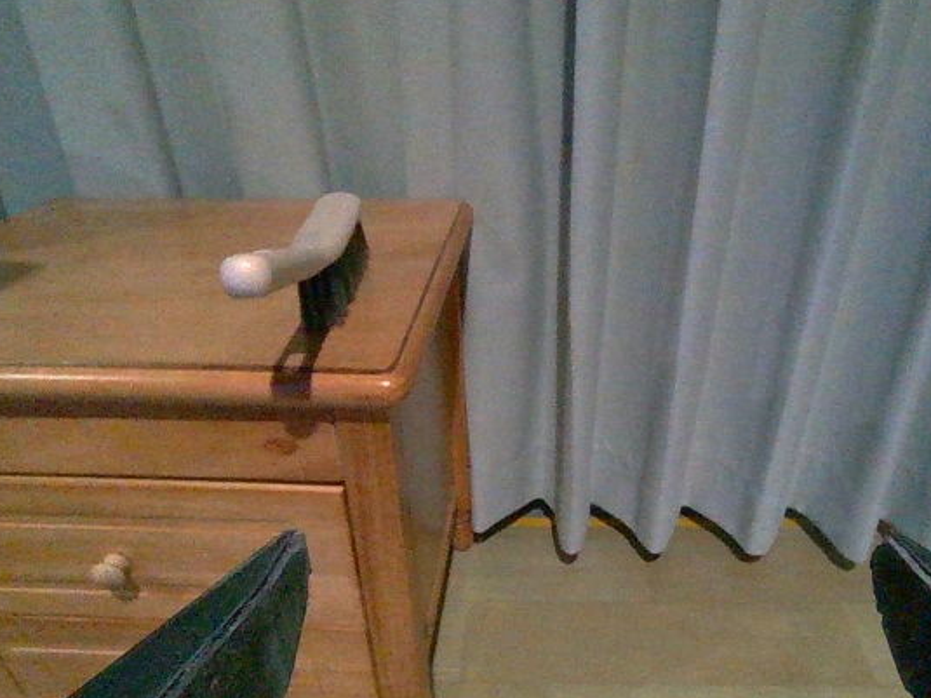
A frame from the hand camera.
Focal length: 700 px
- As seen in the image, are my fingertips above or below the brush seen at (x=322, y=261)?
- below
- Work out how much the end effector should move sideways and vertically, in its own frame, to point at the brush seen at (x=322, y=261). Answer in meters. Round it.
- 0.14 m left, 0.08 m down
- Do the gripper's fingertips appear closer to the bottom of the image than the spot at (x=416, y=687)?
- no
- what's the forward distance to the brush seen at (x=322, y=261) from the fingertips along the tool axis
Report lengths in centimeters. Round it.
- 36 cm
